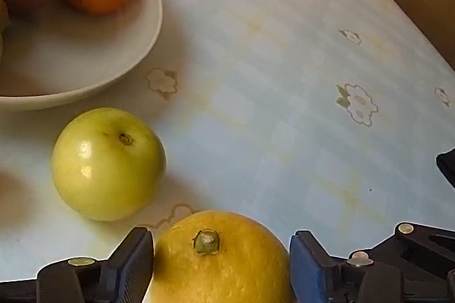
1. If the photo were rotated 180 degrees, which side would the green apple end up on, right or left?
right
2. If the yellow citrus fruit at (221, 283) and the green apple were accidentally swapped, on which side of the green apple would the yellow citrus fruit at (221, 283) then be, left or right?
left
3. After spinning the image a half circle, would the fruit bowl at (123, 47) lie left or right of centre?
right
4. Which way does the fruit bowl at (123, 47) travel if it's shoved inward, toward the photo's middle, left or right?
right
